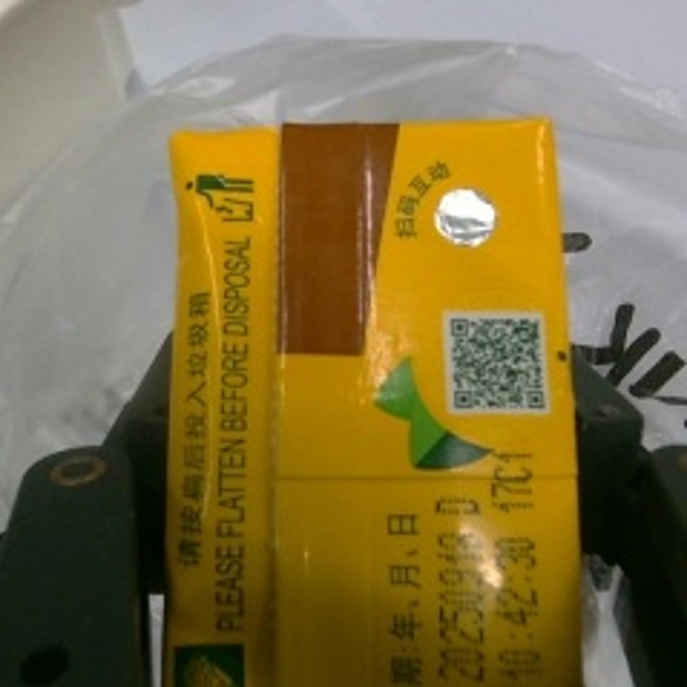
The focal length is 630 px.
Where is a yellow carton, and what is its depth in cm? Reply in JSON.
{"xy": [375, 544], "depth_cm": 6.8}
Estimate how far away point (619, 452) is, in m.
0.075
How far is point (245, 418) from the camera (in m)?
0.072
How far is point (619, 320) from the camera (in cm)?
19.3
